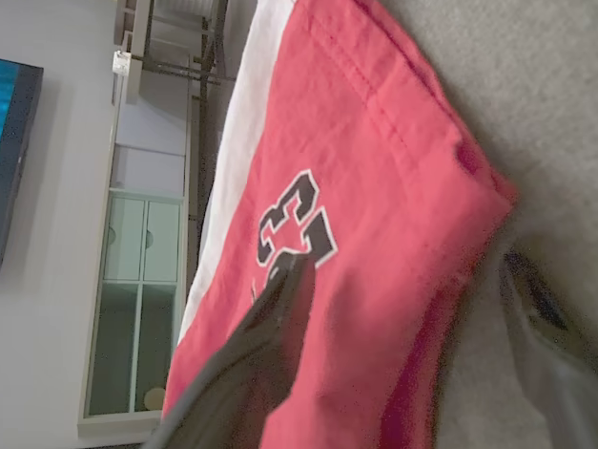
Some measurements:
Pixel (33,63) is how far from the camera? 9.4 feet from the camera.
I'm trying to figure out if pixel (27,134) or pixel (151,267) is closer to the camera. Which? Going with pixel (151,267).
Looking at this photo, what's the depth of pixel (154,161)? I'd estimate 8.0 feet.
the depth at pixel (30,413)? Close to 7.0 feet.
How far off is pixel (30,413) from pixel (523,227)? My estimate is 8.0 feet.
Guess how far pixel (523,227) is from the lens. I'd estimate 0.3 feet.
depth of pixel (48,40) Depth: 9.7 feet.
